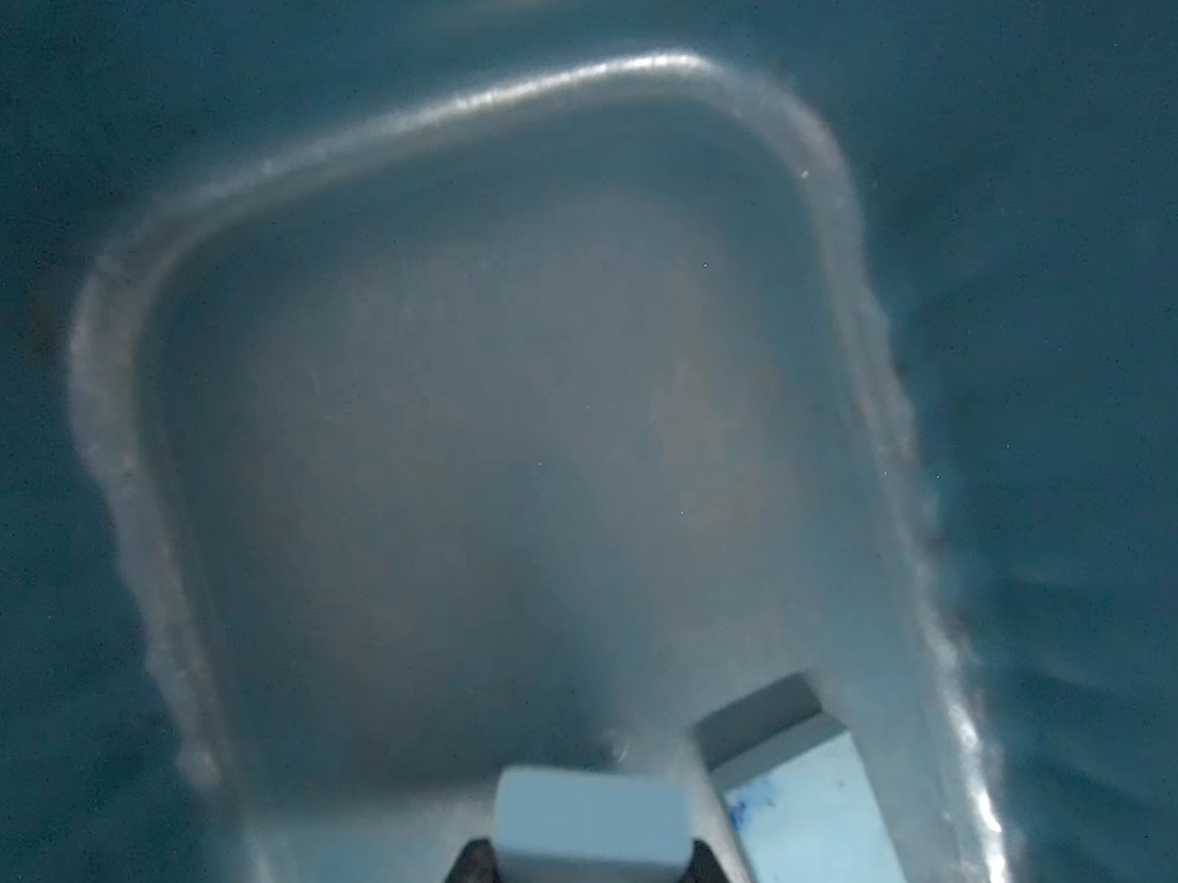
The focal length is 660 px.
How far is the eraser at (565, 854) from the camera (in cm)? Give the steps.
True size ≈ 2.5 cm
Opposite edges: (493, 848), (688, 866)
Size in the image = √((688 - 493)² + (866 - 848)²) = 196 px
Depth = focal length × true size / size in the image = 660 × 2.5 / 196 = 8.4 cm
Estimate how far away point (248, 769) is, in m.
0.11
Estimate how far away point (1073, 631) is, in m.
0.10
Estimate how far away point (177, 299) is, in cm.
10.8
